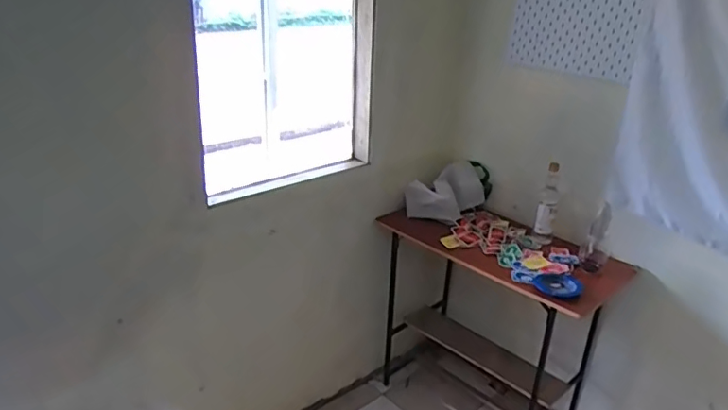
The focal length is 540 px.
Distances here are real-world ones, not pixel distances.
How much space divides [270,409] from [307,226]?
67.1cm

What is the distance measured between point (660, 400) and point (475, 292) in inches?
28.41

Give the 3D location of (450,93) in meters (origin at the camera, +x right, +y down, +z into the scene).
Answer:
(0.306, -0.397, 1.918)

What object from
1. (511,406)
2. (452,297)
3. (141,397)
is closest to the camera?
(141,397)

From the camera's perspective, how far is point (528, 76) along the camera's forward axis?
1756mm

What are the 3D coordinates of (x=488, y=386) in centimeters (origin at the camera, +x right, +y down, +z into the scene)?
(47.8, 70.0, 208.3)

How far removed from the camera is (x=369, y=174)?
184.4 centimetres

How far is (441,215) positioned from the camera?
1872 millimetres

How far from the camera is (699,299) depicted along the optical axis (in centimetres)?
157.3

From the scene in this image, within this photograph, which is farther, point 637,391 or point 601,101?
point 637,391

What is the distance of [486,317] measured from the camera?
7.160 ft

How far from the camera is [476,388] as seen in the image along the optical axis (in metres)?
2.085

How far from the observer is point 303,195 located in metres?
1.653

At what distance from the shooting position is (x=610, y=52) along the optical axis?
5.185ft

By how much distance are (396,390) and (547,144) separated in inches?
45.13

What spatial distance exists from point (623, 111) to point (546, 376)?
859 mm

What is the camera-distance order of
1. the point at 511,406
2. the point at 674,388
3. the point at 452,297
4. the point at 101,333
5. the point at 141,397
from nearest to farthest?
the point at 101,333, the point at 141,397, the point at 674,388, the point at 511,406, the point at 452,297

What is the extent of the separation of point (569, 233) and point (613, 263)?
151 millimetres

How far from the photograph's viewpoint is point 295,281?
175.5cm

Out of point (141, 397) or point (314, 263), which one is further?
point (314, 263)

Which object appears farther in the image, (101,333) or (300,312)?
(300,312)

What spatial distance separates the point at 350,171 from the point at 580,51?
0.801 meters

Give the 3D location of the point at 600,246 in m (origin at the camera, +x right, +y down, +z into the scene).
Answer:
(0.747, 0.130, 1.709)
